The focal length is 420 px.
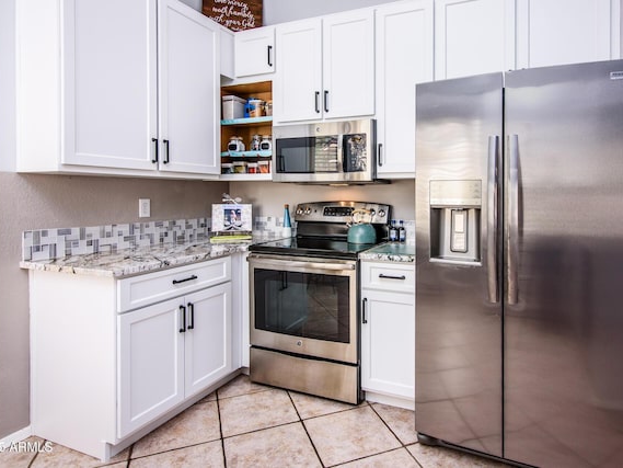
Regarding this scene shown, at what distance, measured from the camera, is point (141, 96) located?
2178 mm

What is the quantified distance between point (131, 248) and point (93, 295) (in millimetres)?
701

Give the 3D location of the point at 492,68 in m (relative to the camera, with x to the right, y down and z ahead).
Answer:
(0.93, -0.85, 2.14)

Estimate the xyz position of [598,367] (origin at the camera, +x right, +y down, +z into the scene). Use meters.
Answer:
(1.08, 0.50, 1.56)

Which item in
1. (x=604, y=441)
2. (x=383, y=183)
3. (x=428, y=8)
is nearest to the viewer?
(x=604, y=441)

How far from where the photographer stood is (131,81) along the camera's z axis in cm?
212

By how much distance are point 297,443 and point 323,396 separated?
0.42 m

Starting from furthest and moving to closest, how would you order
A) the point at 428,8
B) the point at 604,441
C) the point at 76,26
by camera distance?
1. the point at 428,8
2. the point at 76,26
3. the point at 604,441

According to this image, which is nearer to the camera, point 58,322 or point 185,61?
point 58,322

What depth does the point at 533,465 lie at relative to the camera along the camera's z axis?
5.55 ft

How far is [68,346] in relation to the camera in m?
1.94

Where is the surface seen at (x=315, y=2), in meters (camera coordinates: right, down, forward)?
(0.03, -1.62, 2.97)

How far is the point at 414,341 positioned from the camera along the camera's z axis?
2.10 m

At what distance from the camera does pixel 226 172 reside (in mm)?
2903

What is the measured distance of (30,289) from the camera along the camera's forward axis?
2.03 meters

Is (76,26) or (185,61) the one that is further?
(185,61)

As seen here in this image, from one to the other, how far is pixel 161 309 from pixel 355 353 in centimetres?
102

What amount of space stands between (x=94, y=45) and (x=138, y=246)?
43.9 inches

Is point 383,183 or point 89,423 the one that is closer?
point 89,423

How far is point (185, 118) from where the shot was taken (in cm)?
248

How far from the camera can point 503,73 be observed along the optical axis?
1675 millimetres

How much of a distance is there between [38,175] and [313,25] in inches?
66.9

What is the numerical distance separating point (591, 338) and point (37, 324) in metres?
2.38
